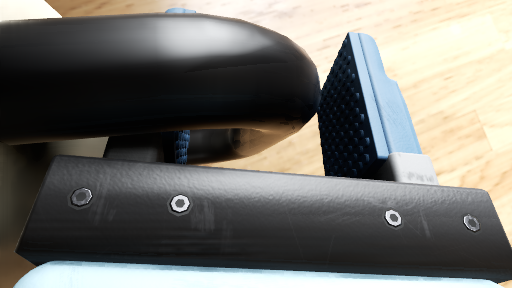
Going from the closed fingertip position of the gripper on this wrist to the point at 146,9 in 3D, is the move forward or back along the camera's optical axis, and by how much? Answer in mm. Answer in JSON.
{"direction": "forward", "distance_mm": 141}

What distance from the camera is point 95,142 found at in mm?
105

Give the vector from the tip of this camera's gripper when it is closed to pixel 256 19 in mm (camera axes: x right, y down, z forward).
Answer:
(-3, -76, 158)

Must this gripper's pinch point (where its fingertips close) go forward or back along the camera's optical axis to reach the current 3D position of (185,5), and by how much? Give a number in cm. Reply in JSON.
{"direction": "forward", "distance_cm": 14.8}

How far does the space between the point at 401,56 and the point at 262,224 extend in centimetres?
29.4

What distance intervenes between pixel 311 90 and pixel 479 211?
0.149 ft

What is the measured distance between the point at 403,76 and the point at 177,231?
298 mm

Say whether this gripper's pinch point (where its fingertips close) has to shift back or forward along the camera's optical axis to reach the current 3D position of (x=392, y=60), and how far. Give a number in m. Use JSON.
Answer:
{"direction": "forward", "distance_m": 0.178}

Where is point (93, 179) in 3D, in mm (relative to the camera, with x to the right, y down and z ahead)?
(-31, 7, 63)

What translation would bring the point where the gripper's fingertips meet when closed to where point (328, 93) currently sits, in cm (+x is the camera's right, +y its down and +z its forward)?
(2.5, 1.2, 0.2)

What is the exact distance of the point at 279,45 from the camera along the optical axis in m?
0.070

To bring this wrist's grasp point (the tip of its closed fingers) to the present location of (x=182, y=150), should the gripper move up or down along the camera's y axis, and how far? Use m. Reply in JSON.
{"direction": "down", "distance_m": 0.033}

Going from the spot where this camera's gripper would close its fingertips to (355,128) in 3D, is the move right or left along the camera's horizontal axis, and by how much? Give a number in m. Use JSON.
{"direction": "right", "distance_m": 0.027}

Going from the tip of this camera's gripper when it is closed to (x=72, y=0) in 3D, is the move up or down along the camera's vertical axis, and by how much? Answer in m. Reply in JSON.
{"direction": "up", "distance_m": 0.080}

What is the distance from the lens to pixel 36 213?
0.191 ft

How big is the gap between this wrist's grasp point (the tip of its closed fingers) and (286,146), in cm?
15.4

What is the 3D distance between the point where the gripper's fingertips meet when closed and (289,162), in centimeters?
15.7

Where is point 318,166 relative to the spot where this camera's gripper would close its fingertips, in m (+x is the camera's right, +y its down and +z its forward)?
(0.049, 0.050, 0.152)

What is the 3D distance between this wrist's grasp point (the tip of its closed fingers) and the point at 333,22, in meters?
0.200

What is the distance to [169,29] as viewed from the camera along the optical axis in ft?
0.196
